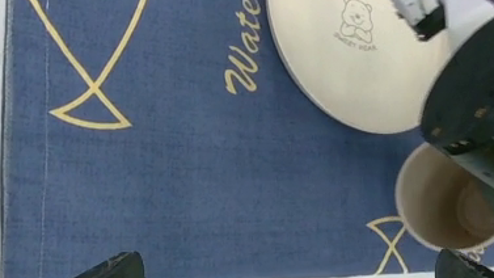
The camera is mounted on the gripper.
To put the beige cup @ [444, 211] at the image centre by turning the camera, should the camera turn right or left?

Right

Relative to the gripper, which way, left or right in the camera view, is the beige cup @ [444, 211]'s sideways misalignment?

Right

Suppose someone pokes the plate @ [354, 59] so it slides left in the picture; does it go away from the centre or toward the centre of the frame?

Toward the centre

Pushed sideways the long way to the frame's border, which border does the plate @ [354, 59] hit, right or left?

Left

